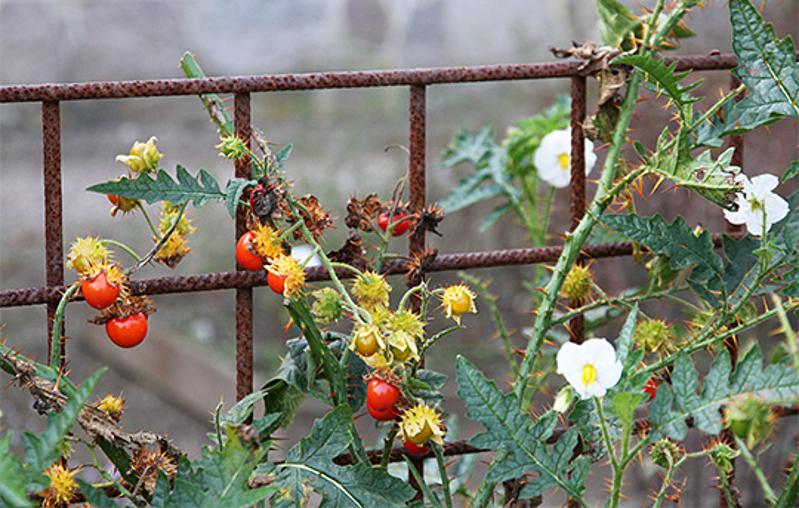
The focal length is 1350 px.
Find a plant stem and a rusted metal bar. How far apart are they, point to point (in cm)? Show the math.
Plant stem: pixel (579, 237), depth ≈ 70.5 cm
Rusted metal bar: pixel (240, 230), depth ≈ 70.4 cm
Difference across the image ≈ 17.7 cm
Depth difference = 70.5 − 70.4 = 0.1 cm
Straight-line distance = √(difference across the image² + depth difference²) = √(17.7² + 0.1²) = 17.7 cm
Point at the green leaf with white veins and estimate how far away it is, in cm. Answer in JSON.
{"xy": [520, 437], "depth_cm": 64.1}
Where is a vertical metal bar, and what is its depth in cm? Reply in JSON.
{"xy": [417, 206], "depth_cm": 72.3}
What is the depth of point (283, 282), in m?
0.645
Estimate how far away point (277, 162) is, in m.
0.666
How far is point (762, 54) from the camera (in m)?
0.660
